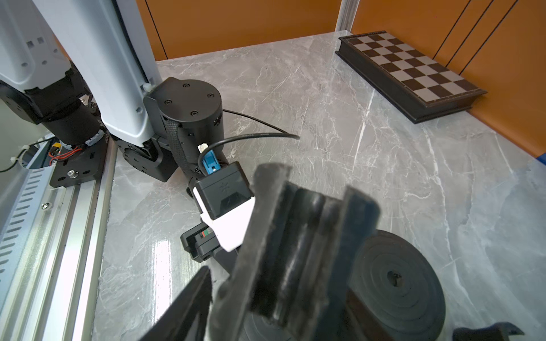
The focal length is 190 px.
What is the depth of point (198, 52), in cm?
60.1
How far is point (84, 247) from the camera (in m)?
0.252
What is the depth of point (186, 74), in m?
0.499
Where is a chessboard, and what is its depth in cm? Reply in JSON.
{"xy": [429, 93], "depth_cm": 38.7}
